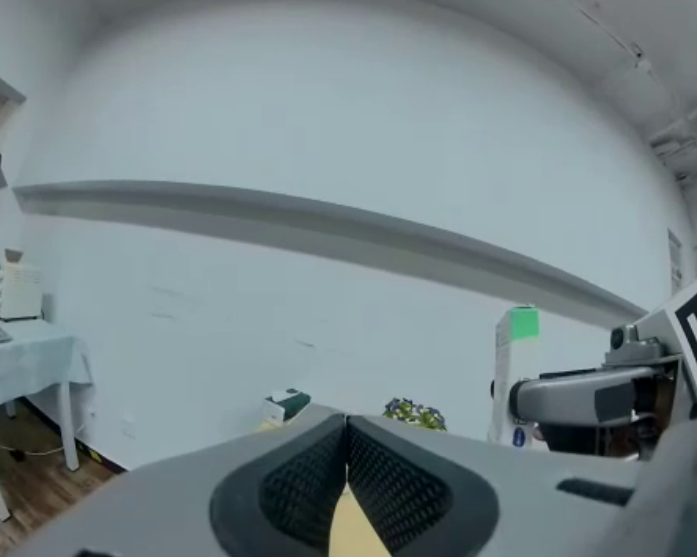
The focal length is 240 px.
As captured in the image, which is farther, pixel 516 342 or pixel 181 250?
pixel 181 250

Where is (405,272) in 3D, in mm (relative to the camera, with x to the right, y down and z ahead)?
(218, -23, 904)

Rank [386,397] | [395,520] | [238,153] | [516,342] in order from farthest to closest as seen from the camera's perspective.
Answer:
[386,397] → [238,153] → [516,342] → [395,520]

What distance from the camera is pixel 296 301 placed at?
86.3cm

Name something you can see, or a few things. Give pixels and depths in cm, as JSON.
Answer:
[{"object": "bandage box", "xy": [521, 324], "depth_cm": 13.6}]

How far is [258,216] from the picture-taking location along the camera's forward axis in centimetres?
89.1

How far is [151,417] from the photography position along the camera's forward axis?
755 mm

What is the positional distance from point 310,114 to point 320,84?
16.3 cm

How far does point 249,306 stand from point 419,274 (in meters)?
0.663

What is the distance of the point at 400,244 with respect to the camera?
915 millimetres

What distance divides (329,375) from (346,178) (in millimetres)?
701

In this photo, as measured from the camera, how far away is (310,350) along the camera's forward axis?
33.31 inches

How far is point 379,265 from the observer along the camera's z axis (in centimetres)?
90.0

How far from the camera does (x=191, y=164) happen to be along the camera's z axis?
74.2 cm

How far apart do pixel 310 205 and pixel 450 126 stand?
613 millimetres

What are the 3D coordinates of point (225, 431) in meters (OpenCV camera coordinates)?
(-0.500, 0.619, 0.779)

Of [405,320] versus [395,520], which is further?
[405,320]

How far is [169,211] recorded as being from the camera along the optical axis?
34.22 inches
